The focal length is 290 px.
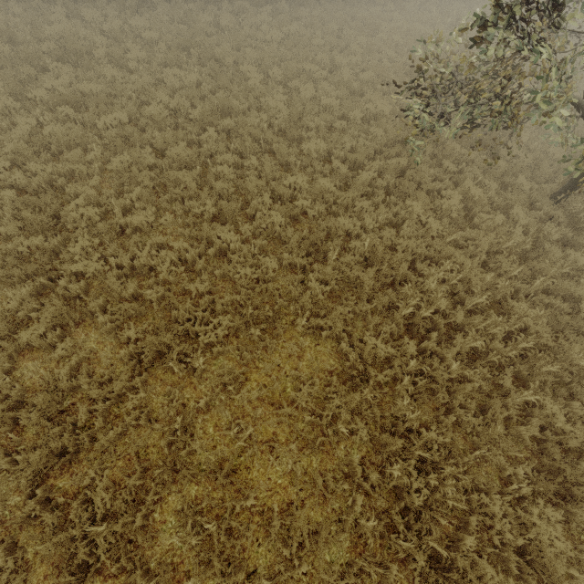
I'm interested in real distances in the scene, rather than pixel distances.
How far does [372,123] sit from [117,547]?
12580mm

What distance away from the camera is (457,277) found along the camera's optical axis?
257 inches

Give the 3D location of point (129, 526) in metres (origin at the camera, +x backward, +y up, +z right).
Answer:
(-3.93, -3.16, -2.19)

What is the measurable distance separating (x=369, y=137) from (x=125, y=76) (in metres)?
8.76

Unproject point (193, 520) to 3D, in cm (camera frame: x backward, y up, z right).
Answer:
(-420, -329, -141)

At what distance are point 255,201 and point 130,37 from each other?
1075 centimetres

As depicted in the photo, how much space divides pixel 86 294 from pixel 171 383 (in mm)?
2712

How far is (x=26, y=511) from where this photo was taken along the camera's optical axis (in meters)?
3.89

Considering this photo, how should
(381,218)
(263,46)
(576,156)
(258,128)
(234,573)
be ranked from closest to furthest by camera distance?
(234,573), (381,218), (258,128), (576,156), (263,46)

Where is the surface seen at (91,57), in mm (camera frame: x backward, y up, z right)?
(-10359, 8304, -7106)

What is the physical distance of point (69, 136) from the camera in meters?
7.78

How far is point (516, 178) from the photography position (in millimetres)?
9227

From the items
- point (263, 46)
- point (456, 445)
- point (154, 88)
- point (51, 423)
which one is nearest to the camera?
point (51, 423)

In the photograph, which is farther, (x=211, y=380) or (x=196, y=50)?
(x=196, y=50)

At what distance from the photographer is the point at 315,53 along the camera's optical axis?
13.0 m

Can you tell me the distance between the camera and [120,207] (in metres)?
7.05

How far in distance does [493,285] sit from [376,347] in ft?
10.9

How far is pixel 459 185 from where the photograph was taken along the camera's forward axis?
9.05 meters

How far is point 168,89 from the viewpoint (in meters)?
10.2

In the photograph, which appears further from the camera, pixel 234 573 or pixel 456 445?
pixel 456 445

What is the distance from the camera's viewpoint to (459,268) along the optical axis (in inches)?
261

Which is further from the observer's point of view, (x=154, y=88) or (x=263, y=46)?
(x=263, y=46)

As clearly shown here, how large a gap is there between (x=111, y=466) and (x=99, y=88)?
10.7m
